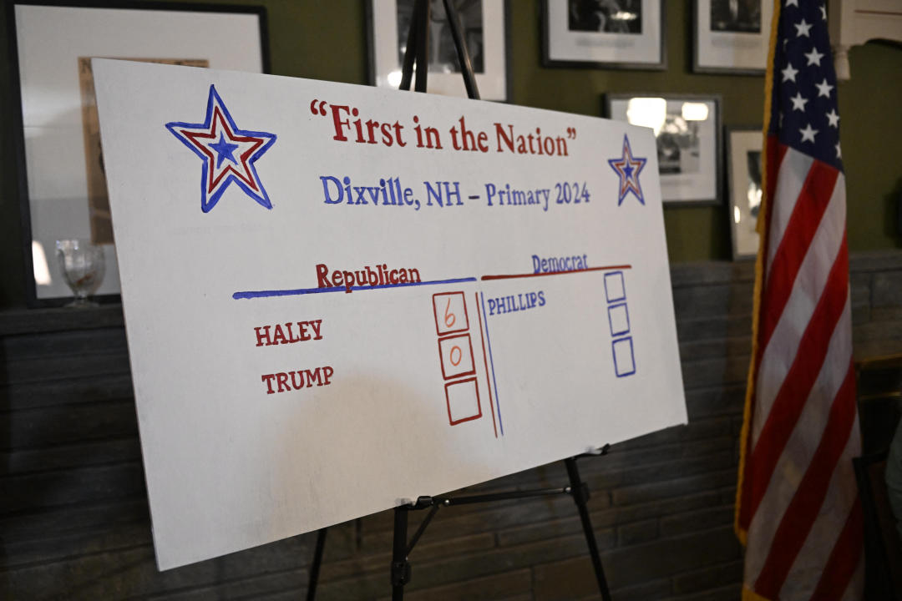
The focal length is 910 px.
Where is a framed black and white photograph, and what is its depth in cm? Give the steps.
Position in the image: (744, 189)
Endpoints: (744, 128), (744, 258)
Span in pixels = 258 − 128 = 130 px
Physical span ≈ 38.7 cm
Distance = focal length × physical span / span in pixels = 910 × 38.7 / 130 = 270.9 cm
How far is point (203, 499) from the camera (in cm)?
154.2
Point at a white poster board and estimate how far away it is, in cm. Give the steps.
Position in the image: (373, 295)
Endpoints: (125, 295), (671, 299)
Span in pixels = √((671 − 125)² + (299 − 295)²) = 546 px
Physical span ≈ 100.8 cm
Distance = focal length × physical span / span in pixels = 910 × 100.8 / 546 = 168.0 cm
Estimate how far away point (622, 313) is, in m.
2.05
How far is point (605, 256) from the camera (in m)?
2.03
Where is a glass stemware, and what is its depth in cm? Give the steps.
Position in the image: (81, 269)
Endpoints: (76, 239), (88, 306)
Span in pixels = √((88 − 76)² + (306 − 239)²) = 68 px
Physical span ≈ 15.1 cm
Distance = focal length × physical span / span in pixels = 910 × 15.1 / 68 = 202.1 cm
